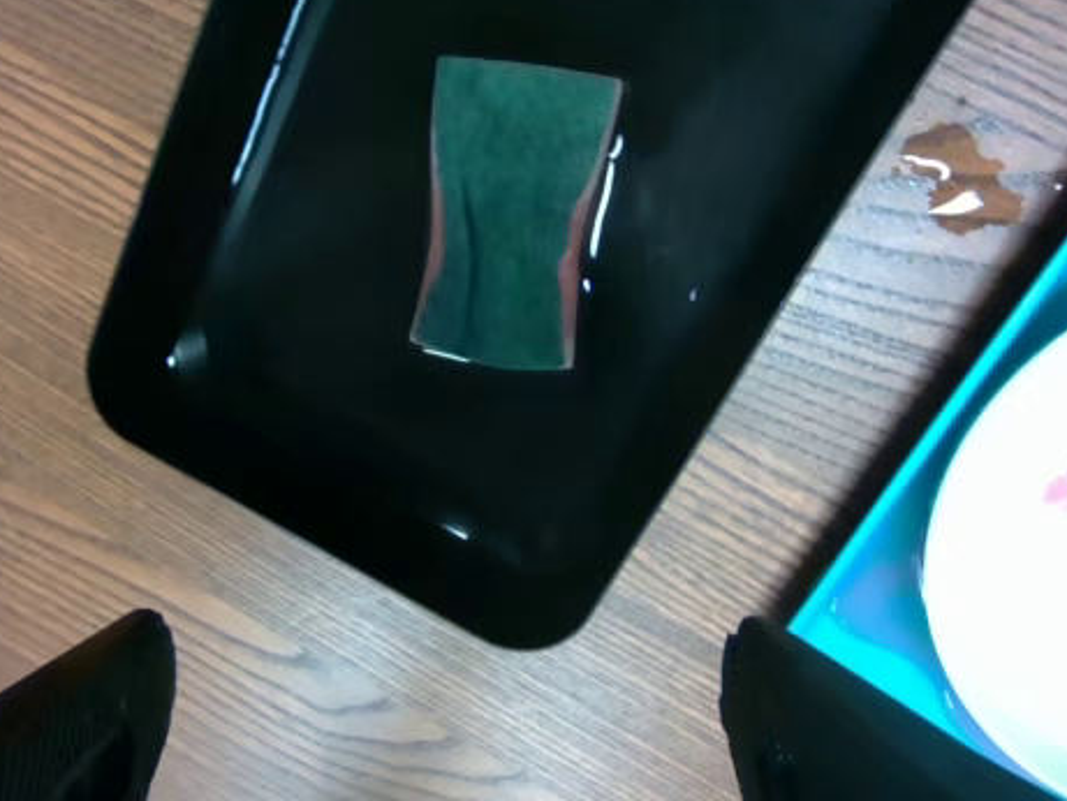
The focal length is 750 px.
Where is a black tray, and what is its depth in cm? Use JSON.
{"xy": [471, 475], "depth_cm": 27.7}
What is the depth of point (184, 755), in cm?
33.6
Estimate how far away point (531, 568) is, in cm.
28.0
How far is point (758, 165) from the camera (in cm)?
23.5
